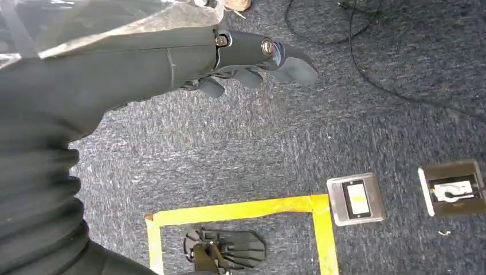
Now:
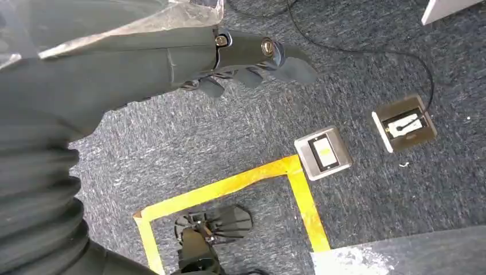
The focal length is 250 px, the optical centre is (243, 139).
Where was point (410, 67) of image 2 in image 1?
[472, 129]
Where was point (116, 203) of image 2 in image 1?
[130, 200]
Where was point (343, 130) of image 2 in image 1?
[383, 180]
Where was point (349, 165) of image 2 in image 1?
[382, 219]
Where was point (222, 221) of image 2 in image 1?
[235, 246]
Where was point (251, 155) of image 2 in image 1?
[278, 184]
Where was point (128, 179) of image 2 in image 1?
[147, 178]
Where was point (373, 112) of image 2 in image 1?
[420, 168]
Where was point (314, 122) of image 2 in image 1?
[352, 164]
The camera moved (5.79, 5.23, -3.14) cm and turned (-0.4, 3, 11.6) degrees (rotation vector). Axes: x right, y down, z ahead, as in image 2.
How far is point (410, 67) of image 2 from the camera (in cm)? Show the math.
Same point in image 1: (472, 129)
Lens distortion: small
Without the rotation = (472, 129) rotated by (0.4, -3, -11.6) degrees = (443, 85)
Shift in x = 443 - 410 = 33 px
Pixels from centre = 443 - 243 = 200 px
Depth = (focal length * move right - pixels from centre * move ahead) / shift = (250 * 5.79 - 200 * (-3.14)) / 33 = (1447.5 - (-628)) / 33 = 2075.5 / 33 = 62.9 cm
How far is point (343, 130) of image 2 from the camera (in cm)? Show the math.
Same point in image 1: (383, 180)
Lens distortion: small
Without the rotation = (383, 180) rotated by (0.4, -3, -11.6) degrees = (371, 150)
Shift in x = 371 - 343 = 28 px
Pixels from centre = 371 - 243 = 128 px
Depth = (focal length * move right - pixels from centre * move ahead) / shift = (250 * 5.79 - 128 * (-3.14)) / 28 = (1447.5 - (-401.92)) / 28 = 1849.42 / 28 = 66.1 cm
